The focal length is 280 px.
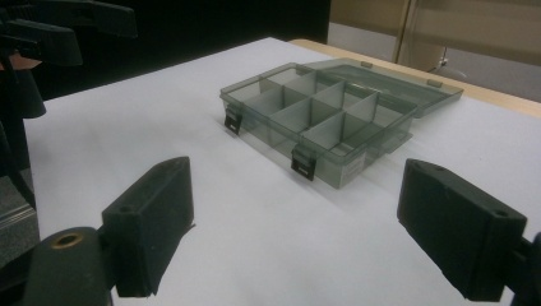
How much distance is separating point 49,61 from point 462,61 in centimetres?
239.9

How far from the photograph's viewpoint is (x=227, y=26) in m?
0.930

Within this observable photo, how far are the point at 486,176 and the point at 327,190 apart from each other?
0.155 meters

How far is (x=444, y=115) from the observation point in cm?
35.0

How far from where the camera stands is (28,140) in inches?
14.30

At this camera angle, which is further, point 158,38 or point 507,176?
point 158,38

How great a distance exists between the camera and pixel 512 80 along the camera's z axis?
1.698 meters

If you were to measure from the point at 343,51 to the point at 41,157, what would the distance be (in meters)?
0.576

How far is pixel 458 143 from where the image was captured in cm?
30.5

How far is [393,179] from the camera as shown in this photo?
0.878 ft

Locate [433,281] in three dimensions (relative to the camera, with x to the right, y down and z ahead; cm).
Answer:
(11.3, 8.8, 18.9)

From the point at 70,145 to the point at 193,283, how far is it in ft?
0.883

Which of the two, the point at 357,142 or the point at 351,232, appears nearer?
the point at 351,232

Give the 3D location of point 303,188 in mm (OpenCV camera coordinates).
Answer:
(32, 33, 265)

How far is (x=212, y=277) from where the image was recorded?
0.200m

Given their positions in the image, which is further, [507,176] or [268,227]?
[507,176]

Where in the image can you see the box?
(326, 115)

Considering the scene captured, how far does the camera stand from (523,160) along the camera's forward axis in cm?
27.9
